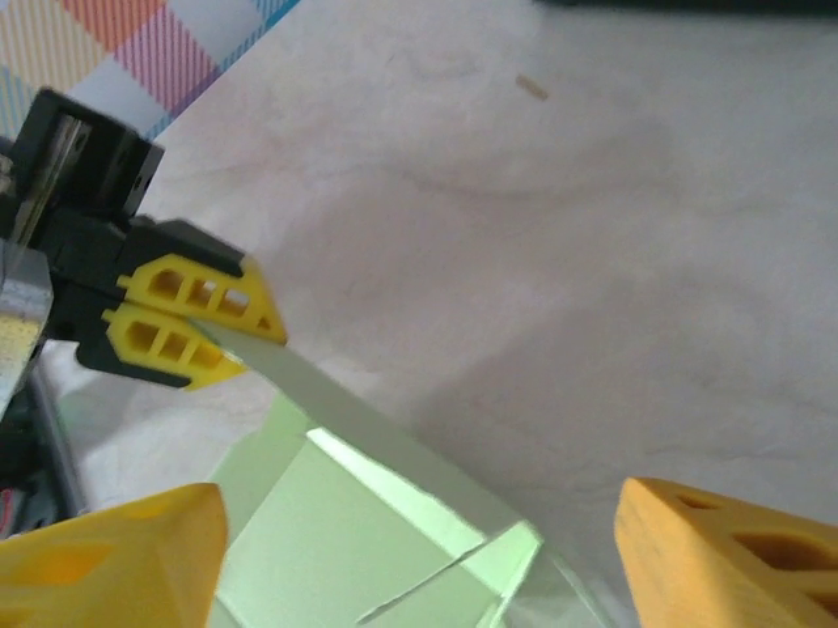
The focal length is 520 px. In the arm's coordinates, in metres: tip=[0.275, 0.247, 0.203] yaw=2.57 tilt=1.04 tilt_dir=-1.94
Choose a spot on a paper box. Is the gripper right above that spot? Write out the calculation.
Paper box: at (359, 529)
Going straight down, the gripper lands at: (553, 580)
Offset right in the image ≈ -0.105 m
Offset up in the image ≈ 0.030 m
Image right, in the arm's axes = (cos(yaw), sin(yaw)) = (cos(2.57), sin(2.57)) = (-0.841, 0.541)
Image up, in the arm's axes = (-sin(yaw), cos(yaw)) = (-0.541, -0.841)
Move = offset right × image right + offset up × image up = -0.105 × (-0.841, 0.541) + 0.030 × (-0.541, -0.841) = (0.072, -0.082) m
Target = tip + move = (0.275, 0.247) + (0.072, -0.082) = (0.347, 0.165) m
Length of the move = √(0.072² + (-0.082)²) = 0.109 m
Lined up (within 0.02 m)? 0.109 ≥ 0.02, so no
